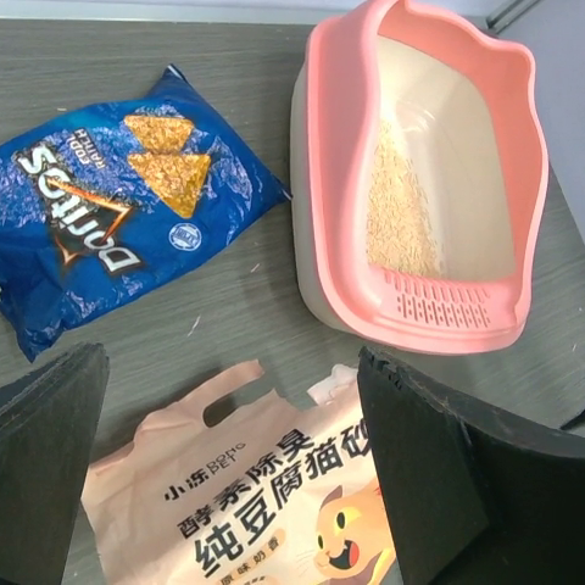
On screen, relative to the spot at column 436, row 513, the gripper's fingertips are higher.
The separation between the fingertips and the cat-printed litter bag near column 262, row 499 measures 19.6 centimetres.
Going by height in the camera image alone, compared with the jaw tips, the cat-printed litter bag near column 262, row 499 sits lower.
